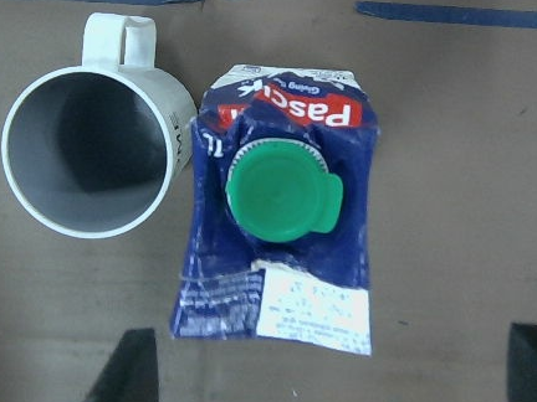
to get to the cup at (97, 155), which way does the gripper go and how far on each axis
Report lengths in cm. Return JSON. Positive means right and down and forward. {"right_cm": -12.9, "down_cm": -2.5, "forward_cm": 19.8}
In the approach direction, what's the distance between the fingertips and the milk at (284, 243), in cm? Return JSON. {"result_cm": 2.6}
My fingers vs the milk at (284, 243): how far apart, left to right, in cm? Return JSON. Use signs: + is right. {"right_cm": -1.3}
